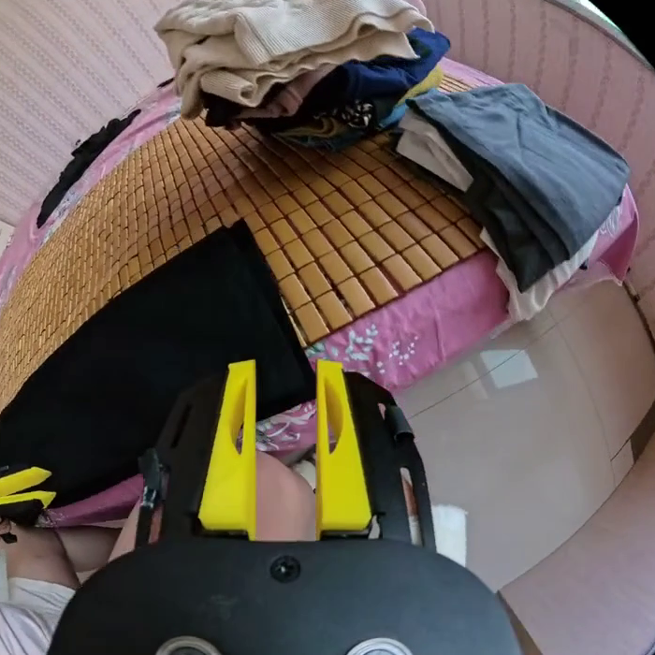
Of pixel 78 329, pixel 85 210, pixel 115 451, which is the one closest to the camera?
pixel 115 451

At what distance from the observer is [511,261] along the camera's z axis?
24.4cm

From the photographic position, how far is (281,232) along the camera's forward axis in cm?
33.6

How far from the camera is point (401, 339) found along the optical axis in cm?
27.4

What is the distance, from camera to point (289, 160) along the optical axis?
39.4cm

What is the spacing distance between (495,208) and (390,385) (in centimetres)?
22.8

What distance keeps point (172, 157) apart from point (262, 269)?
50.6 cm

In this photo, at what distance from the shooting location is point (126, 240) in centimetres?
42.5

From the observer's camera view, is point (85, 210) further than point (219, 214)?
Yes

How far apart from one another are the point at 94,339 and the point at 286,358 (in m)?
0.352

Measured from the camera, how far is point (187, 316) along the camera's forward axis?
306 mm

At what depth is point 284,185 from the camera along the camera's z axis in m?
0.374

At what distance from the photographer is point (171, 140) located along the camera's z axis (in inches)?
22.29

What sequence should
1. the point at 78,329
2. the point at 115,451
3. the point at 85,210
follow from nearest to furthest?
1. the point at 115,451
2. the point at 78,329
3. the point at 85,210

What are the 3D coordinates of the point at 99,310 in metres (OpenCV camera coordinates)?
(-0.396, -0.044, 0.351)

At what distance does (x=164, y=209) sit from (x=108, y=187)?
0.435 metres

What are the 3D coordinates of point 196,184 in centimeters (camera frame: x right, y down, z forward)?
(-24.0, -28.6, 43.3)

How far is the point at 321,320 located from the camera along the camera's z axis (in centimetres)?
28.1

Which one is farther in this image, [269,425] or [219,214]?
[219,214]

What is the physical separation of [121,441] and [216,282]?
26.4 centimetres

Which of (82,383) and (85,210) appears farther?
(85,210)

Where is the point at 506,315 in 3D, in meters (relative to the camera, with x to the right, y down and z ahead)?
(0.225, -0.021, 0.292)

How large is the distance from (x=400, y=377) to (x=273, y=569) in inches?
10.50
